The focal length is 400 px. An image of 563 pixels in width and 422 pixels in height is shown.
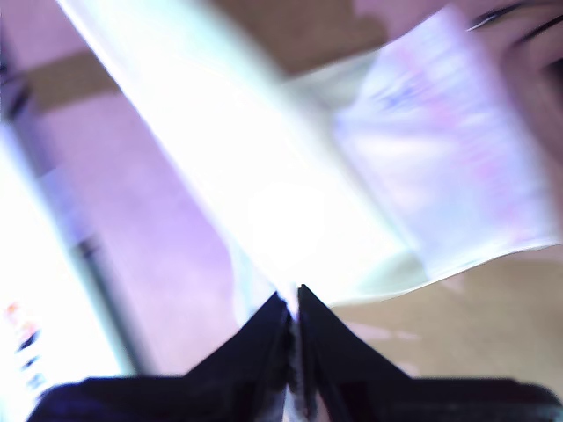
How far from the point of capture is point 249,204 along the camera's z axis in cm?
36.3

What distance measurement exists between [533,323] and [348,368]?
1.042 ft

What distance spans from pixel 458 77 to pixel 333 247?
0.615 feet

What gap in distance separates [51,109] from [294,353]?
1.295 ft

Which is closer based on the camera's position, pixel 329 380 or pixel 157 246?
pixel 329 380

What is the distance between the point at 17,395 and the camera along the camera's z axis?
1.247 ft

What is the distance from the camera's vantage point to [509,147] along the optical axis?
34.5 cm

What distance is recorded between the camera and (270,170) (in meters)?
0.362

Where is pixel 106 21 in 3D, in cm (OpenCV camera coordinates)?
(-18.0, -19.1, 39.8)

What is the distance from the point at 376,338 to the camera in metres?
0.343

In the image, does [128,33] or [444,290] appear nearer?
[444,290]

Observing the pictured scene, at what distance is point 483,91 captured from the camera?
0.352 metres

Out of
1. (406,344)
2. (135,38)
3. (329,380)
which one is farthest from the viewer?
(135,38)

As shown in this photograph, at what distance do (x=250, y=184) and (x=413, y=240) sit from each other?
0.153 meters

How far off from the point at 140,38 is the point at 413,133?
277mm

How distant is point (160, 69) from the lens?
0.386 m

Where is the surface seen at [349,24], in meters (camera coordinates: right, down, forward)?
(0.058, -0.176, 0.373)

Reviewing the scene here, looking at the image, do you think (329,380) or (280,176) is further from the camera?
(280,176)

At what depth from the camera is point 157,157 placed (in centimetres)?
38.2

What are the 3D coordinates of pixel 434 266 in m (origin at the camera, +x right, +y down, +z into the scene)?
(0.126, 0.046, 0.343)

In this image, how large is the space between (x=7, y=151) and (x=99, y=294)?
17.6 cm

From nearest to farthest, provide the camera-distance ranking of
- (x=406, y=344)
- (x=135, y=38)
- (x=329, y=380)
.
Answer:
(x=329, y=380) → (x=406, y=344) → (x=135, y=38)

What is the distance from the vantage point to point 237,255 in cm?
36.4
